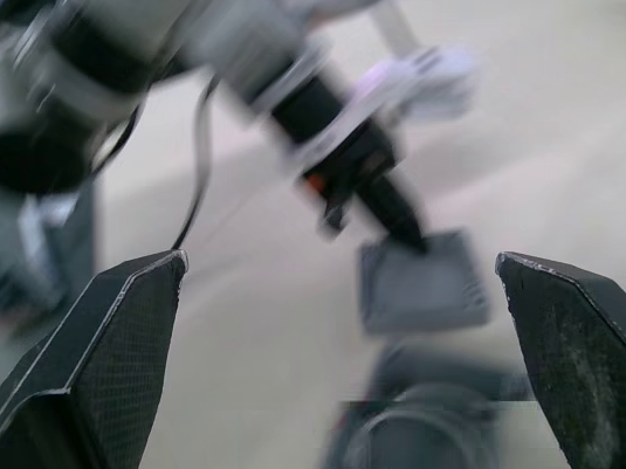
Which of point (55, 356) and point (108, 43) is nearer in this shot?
point (55, 356)

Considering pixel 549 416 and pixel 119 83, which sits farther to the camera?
pixel 119 83

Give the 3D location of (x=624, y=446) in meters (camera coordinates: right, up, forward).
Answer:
(0.044, -0.030, 0.063)

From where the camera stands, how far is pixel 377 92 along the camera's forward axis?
257 millimetres

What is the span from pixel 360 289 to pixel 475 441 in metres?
0.125

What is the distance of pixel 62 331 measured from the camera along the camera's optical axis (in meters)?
0.065

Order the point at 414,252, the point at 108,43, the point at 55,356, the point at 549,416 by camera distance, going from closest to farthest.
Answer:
the point at 55,356 < the point at 549,416 < the point at 108,43 < the point at 414,252

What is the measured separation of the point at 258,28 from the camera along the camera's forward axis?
0.232 metres

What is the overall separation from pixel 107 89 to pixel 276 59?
93mm

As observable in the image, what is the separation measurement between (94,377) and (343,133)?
8.41 inches

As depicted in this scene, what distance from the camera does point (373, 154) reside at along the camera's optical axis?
0.875ft

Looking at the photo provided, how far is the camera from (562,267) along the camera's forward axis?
0.085 meters

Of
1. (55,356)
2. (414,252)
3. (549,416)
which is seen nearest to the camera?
(55,356)

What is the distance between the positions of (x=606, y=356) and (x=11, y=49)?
1.012ft

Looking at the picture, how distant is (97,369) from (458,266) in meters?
0.272

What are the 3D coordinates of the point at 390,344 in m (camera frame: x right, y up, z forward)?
(0.047, -0.067, 0.276)

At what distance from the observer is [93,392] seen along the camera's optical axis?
0.061 m

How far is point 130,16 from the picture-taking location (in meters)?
0.219

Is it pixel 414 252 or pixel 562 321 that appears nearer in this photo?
pixel 562 321

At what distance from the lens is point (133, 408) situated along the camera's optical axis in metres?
0.072

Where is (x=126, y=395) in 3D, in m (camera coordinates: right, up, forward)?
(-0.029, -0.025, 0.070)

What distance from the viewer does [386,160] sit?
272 mm

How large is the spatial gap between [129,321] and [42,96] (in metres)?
0.228
